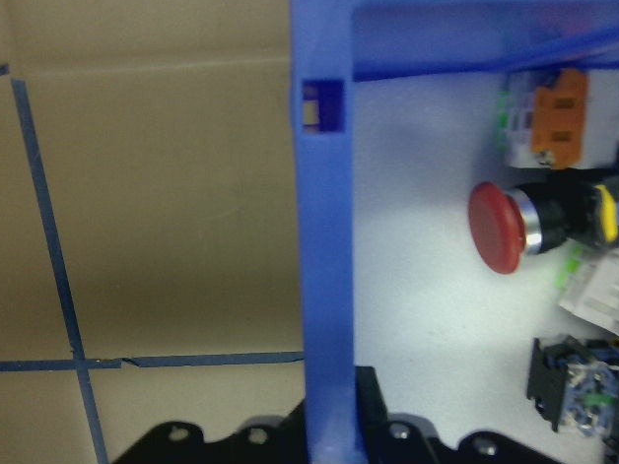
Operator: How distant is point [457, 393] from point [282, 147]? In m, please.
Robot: 0.205 metres.
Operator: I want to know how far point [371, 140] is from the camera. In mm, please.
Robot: 256 millimetres.
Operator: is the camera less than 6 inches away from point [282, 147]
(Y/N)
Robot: N.
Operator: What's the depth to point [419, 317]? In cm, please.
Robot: 28.2 centimetres.
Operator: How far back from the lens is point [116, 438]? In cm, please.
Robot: 39.8 centimetres.
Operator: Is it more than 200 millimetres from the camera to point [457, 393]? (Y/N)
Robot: Y.
